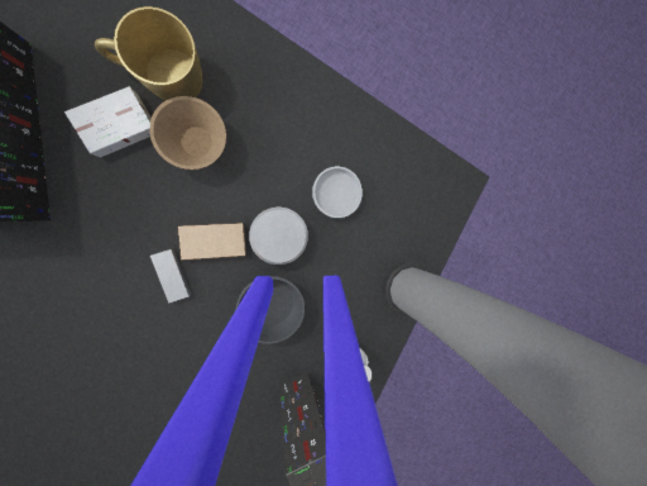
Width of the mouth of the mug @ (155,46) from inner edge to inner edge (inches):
3.2
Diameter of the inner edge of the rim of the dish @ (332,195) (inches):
2.9
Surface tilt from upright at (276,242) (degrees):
90
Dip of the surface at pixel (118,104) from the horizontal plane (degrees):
0
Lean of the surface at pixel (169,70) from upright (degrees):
90
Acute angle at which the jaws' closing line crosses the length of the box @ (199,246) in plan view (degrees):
2
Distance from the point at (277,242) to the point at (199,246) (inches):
4.4
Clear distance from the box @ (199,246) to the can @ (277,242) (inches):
0.3
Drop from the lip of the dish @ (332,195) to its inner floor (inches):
0.6
